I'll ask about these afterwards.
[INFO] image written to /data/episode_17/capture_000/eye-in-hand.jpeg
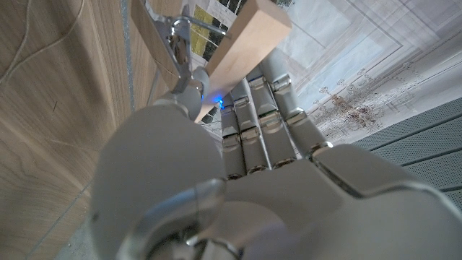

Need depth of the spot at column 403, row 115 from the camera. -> 53.5 cm.
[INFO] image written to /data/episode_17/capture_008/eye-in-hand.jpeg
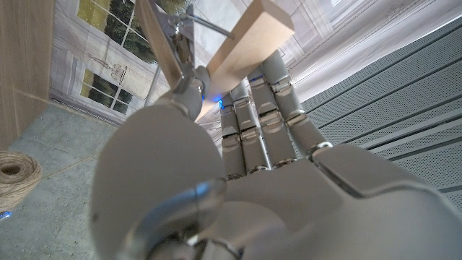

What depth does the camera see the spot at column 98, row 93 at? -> 72.0 cm.
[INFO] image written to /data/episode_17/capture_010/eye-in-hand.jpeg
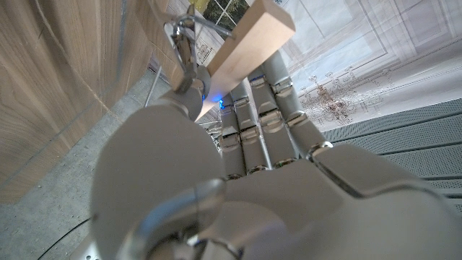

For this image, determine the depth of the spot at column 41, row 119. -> 39.0 cm.
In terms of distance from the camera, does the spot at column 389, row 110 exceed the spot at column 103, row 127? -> No.
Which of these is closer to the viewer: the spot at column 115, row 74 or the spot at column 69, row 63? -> The spot at column 69, row 63.
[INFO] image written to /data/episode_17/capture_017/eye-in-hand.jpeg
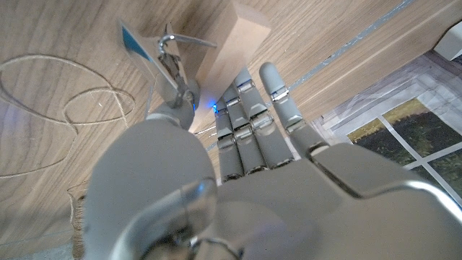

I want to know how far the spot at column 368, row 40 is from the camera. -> 27.5 cm.
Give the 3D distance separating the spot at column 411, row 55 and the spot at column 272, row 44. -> 42.8 cm.
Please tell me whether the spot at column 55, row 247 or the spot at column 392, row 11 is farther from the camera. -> The spot at column 55, row 247.
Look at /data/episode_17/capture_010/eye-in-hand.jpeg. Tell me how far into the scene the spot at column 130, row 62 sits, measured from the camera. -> 66.4 cm.
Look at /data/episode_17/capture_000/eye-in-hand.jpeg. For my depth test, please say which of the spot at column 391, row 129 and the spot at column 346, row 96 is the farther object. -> The spot at column 391, row 129.
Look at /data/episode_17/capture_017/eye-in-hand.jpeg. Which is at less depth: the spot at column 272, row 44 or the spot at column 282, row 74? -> The spot at column 272, row 44.
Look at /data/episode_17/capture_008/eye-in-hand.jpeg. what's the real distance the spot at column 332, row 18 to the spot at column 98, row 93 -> 93.1 cm.
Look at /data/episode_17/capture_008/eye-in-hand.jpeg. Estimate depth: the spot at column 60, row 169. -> 70.9 cm.
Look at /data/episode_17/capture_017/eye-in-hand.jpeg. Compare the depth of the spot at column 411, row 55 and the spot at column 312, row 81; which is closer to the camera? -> The spot at column 312, row 81.
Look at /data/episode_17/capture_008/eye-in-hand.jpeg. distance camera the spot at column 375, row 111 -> 112.5 cm.
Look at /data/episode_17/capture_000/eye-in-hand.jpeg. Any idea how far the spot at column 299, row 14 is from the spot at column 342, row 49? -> 15.9 cm.
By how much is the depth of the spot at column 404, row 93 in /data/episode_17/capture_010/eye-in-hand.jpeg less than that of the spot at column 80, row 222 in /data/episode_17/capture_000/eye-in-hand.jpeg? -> 14.0 cm.
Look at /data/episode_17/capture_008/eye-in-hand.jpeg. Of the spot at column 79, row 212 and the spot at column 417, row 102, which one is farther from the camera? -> The spot at column 417, row 102.
